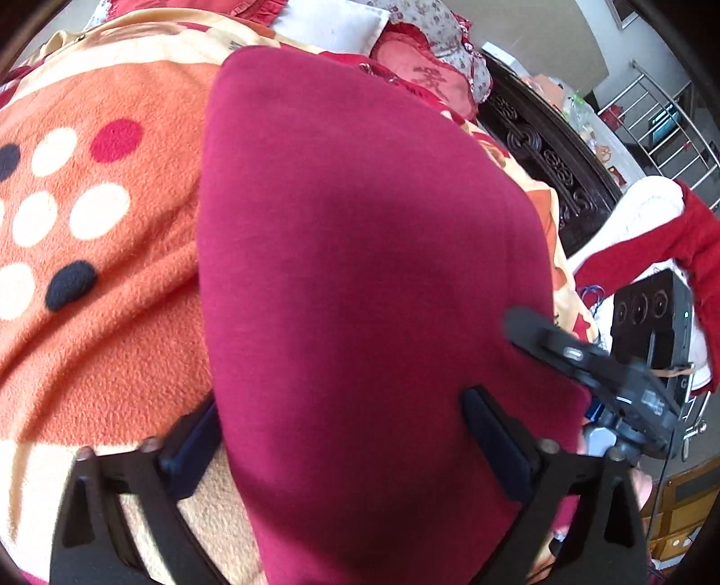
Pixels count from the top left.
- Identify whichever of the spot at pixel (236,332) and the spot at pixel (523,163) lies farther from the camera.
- Probably the spot at pixel (523,163).
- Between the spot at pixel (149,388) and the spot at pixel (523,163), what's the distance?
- About 50.8 inches apart.
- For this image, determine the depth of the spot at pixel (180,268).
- That's 3.9 inches.
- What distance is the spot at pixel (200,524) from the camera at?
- Its depth is about 3.0 inches.
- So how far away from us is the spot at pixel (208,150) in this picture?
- Roughly 2.9 inches.
